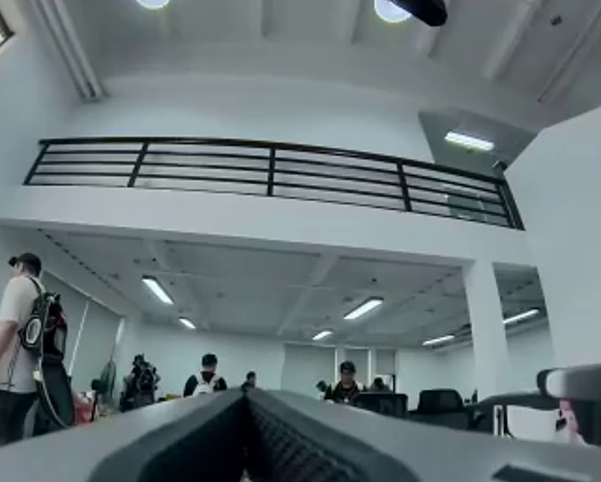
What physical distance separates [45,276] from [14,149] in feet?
6.25

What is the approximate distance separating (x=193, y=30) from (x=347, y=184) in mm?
3497

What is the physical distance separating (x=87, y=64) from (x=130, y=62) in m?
0.77

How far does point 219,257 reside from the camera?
3.29m

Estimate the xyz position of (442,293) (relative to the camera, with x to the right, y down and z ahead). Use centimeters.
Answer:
(219.5, 77.8, 422.8)

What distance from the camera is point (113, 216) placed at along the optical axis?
2.26 m

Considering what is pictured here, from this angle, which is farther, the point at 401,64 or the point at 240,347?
the point at 240,347

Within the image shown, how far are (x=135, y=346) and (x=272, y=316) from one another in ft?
11.38

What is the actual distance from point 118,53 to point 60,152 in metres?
2.22

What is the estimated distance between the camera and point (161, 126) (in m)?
3.19

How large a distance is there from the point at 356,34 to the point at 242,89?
89.03 inches

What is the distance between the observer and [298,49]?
405.8 centimetres

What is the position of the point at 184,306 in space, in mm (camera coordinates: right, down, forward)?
(-2205, 1280, 5023)

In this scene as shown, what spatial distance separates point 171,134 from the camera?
10.316 ft

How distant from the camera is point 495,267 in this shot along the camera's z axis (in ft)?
9.40

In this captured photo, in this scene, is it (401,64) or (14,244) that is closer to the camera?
(14,244)

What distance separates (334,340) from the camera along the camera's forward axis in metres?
6.67

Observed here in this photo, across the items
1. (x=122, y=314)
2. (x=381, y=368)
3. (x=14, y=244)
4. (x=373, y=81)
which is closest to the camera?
(x=14, y=244)

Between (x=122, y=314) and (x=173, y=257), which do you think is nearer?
(x=173, y=257)

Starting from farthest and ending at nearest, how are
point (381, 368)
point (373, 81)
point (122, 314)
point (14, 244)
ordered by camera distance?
point (381, 368), point (122, 314), point (373, 81), point (14, 244)

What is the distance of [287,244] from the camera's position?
2.54 m

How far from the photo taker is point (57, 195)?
2228 mm

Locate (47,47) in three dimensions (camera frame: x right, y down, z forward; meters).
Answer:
(-3.233, -2.722, 2.417)
